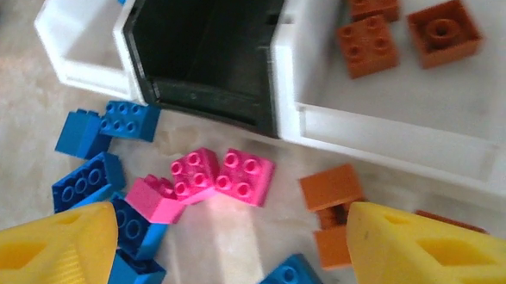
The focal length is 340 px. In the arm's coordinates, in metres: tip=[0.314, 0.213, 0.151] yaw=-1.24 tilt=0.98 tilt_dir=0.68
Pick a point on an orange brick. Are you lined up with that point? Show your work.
Orange brick: at (334, 187)
Where the gripper would land if lowered vertically: (325, 234)
Error right in the image ~ 0.008 m
Error up in the image ~ 0.025 m
Image right, in the arm's axes = (cos(yaw), sin(yaw)) = (cos(-1.24), sin(-1.24)) = (0.325, -0.946)
Image up, in the arm's axes = (-sin(yaw), cos(yaw)) = (0.946, 0.325)
Move = error right * image right + error up * image up = 0.008 * (0.325, -0.946) + 0.025 * (0.946, 0.325) = (0.026, 0.001) m
New position = tip + move = (0.314, 0.213) + (0.026, 0.001) = (0.340, 0.214) m
Length of the move = sqrt(0.026**2 + 0.001**2) = 0.026 m
Lined up (within 0.02 m)? 0.026 >= 0.02, so no
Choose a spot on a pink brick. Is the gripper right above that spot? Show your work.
Pink brick: at (244, 179)
Where the gripper would land if lowered vertically: (325, 234)
Error right in the image ~ -0.052 m
Error up in the image ~ 0.037 m
Image right, in the arm's axes = (cos(yaw), sin(yaw)) = (cos(-1.24), sin(-1.24)) = (0.325, -0.946)
Image up, in the arm's axes = (-sin(yaw), cos(yaw)) = (0.946, 0.325)
Move = error right * image right + error up * image up = -0.052 * (0.325, -0.946) + 0.037 * (0.946, 0.325) = (0.018, 0.061) m
New position = tip + move = (0.314, 0.213) + (0.018, 0.061) = (0.332, 0.274) m
Length of the move = sqrt(0.018**2 + 0.061**2) = 0.064 m
Lined up (within 0.02 m)? 0.064 >= 0.02, so no
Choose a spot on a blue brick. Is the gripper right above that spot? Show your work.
Blue brick: at (81, 140)
Where the gripper would land if lowered vertically: (325, 234)
Error right in the image ~ -0.199 m
Error up in the image ~ 0.081 m
Image right, in the arm's axes = (cos(yaw), sin(yaw)) = (cos(-1.24), sin(-1.24)) = (0.325, -0.946)
Image up, in the arm's axes = (-sin(yaw), cos(yaw)) = (0.946, 0.325)
Move = error right * image right + error up * image up = -0.199 * (0.325, -0.946) + 0.081 * (0.946, 0.325) = (0.012, 0.215) m
New position = tip + move = (0.314, 0.213) + (0.012, 0.215) = (0.326, 0.428) m
Length of the move = sqrt(0.012**2 + 0.215**2) = 0.215 m
Lined up (within 0.02 m)? 0.215 >= 0.02, so no
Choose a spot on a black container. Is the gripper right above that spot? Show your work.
Black container: at (200, 26)
Where the gripper would land if lowered vertically: (325, 234)
Error right in the image ~ -0.092 m
Error up in the image ~ 0.176 m
Image right, in the arm's axes = (cos(yaw), sin(yaw)) = (cos(-1.24), sin(-1.24)) = (0.325, -0.946)
Image up, in the arm's axes = (-sin(yaw), cos(yaw)) = (0.946, 0.325)
Move = error right * image right + error up * image up = -0.092 * (0.325, -0.946) + 0.176 * (0.946, 0.325) = (0.137, 0.144) m
New position = tip + move = (0.314, 0.213) + (0.137, 0.144) = (0.451, 0.357) m
Length of the move = sqrt(0.137**2 + 0.144**2) = 0.199 m
Lined up (within 0.02 m)? 0.199 >= 0.02, so no
